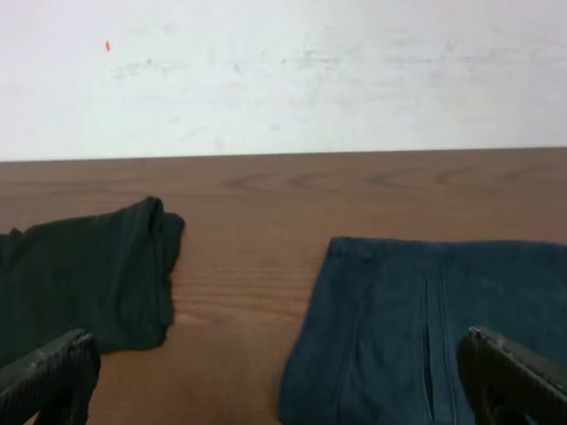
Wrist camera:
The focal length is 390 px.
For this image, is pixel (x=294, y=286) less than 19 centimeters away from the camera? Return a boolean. false
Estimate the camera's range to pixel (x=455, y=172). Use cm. 55.3
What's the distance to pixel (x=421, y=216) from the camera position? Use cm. 45.5
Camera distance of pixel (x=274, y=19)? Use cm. 50.5
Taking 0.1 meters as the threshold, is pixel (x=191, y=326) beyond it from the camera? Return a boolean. true
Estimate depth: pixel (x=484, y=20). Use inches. 20.3
